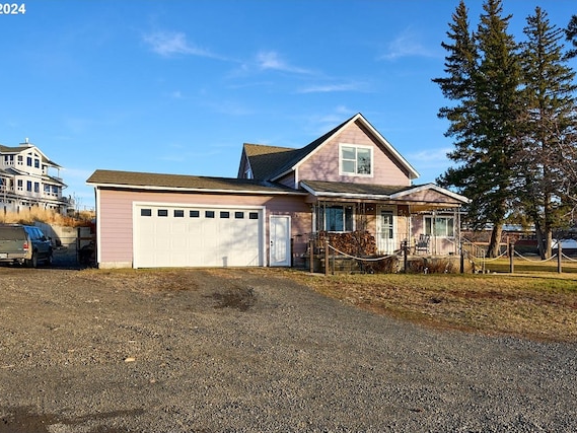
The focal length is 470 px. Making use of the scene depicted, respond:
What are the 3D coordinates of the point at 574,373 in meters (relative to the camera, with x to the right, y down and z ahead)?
(3.54, 1.95, 5.72)

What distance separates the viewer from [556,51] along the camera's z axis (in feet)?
104

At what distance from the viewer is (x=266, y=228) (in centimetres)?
1976

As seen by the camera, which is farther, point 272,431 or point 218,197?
point 218,197

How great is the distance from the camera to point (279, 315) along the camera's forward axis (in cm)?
942

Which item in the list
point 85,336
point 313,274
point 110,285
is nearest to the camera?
point 85,336

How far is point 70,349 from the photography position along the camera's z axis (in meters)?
6.32

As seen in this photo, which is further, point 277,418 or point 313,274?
point 313,274

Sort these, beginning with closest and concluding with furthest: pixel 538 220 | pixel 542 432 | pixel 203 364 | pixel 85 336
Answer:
pixel 542 432 < pixel 203 364 < pixel 85 336 < pixel 538 220

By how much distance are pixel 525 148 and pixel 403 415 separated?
87.1ft

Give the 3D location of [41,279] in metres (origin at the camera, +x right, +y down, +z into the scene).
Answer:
(-7.30, 1.86, 14.14)

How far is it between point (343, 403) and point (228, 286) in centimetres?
933

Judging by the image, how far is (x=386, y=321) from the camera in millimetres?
9116

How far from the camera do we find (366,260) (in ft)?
59.0

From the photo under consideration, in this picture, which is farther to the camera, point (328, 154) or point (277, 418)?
point (328, 154)

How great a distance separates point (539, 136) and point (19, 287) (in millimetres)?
28306

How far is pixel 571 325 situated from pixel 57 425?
9132 millimetres

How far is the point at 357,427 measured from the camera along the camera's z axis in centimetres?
401

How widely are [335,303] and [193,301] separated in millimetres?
3348

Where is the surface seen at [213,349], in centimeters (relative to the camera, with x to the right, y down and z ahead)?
(-104, 184, 655)

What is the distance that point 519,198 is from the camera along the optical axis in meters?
30.4

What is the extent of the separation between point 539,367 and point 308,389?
3224 mm

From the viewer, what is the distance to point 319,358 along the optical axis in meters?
6.20
